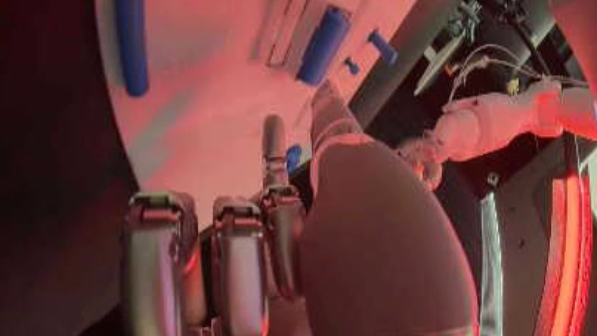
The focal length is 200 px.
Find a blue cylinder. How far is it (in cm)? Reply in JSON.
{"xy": [328, 36], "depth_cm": 14.7}
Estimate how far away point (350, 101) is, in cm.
41.2
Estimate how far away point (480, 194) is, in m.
2.655
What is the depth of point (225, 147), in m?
0.205
